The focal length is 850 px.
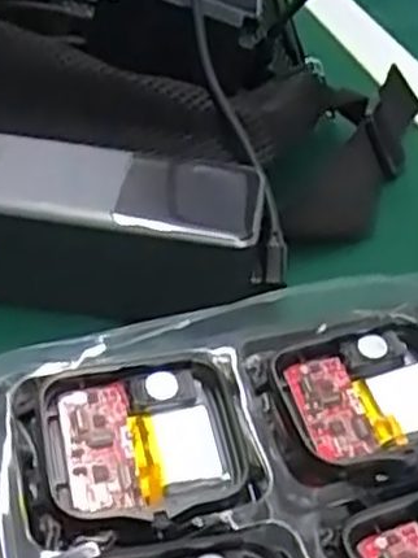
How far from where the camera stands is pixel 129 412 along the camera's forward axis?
192mm

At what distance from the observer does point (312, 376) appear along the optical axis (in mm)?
206

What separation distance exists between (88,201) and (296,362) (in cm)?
14.4

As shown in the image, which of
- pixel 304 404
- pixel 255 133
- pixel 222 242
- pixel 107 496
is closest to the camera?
pixel 107 496

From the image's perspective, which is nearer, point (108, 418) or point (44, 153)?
point (108, 418)

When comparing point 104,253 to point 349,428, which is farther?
point 104,253

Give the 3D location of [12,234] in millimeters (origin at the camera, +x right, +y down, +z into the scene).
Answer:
(-76, -17, 331)

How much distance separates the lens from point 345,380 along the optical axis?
20.7 centimetres

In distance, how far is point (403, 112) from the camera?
471 mm

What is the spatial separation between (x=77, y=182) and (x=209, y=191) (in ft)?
0.17

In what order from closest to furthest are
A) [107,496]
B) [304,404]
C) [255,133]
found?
[107,496]
[304,404]
[255,133]

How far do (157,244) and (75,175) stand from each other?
0.146ft

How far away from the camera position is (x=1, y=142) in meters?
0.35

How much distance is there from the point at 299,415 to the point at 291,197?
0.21m

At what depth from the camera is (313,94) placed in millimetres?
440

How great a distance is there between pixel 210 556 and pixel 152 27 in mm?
296

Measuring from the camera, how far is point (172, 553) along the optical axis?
0.17m

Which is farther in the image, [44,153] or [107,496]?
[44,153]

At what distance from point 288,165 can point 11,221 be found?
14.5cm

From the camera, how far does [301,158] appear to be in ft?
1.36

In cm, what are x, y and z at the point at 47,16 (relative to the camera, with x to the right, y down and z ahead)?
(-7.9, -12.9, 41.8)

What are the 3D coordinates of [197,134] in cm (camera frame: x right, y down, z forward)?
(-0.5, -6.7, 39.7)

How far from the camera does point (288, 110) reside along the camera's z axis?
42.3cm
